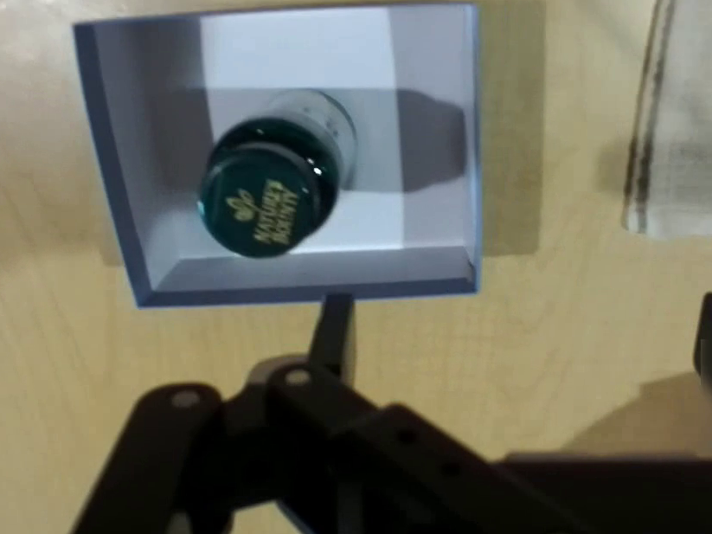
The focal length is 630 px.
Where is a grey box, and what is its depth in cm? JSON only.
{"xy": [182, 73], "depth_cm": 29.9}
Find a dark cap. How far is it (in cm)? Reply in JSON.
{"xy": [259, 189], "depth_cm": 20.8}
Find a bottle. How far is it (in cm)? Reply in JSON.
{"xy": [282, 157], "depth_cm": 21.1}
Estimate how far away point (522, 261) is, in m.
0.34
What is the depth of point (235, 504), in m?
0.12
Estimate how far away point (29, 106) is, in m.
0.31
